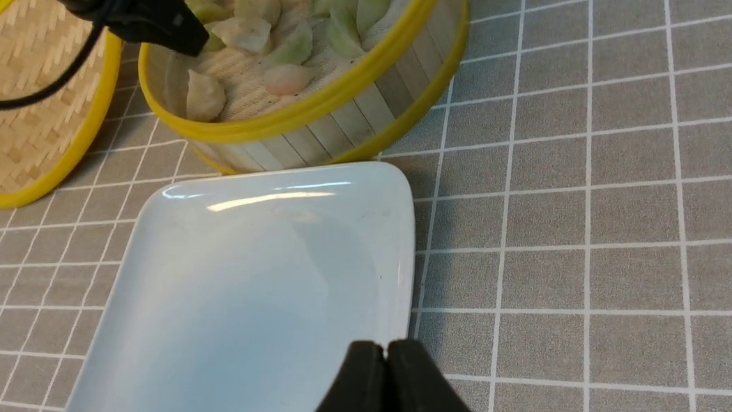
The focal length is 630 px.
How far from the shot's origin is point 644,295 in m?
0.34

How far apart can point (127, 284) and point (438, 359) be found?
0.828ft

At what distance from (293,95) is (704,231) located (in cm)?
29.2

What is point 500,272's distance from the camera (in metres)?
0.38

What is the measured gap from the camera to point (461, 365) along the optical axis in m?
0.36

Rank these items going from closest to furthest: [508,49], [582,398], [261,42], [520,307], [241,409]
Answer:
[582,398] < [520,307] < [241,409] < [508,49] < [261,42]

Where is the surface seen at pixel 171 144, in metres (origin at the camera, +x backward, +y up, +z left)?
(-0.584, 0.056, 0.179)

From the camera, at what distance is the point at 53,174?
0.59 meters

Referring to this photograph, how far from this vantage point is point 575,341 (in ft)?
1.11

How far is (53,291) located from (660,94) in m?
0.50

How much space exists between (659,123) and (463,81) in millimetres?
140

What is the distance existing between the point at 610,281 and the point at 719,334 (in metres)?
0.06

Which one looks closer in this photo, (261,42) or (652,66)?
(652,66)

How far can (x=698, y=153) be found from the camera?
36.4 cm

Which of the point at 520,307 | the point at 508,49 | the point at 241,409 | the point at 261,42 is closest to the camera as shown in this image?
the point at 520,307

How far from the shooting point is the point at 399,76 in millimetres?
435

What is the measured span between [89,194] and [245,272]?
23.0 centimetres

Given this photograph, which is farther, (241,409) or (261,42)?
(261,42)

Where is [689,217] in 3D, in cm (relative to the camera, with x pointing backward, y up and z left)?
(-34.6, -0.7, -17.6)

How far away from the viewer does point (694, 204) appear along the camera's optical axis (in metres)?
0.35

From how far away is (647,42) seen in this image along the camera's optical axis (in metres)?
0.42

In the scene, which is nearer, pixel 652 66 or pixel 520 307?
pixel 520 307

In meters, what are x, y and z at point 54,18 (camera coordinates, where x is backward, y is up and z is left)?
(-0.676, 0.198, 0.329)
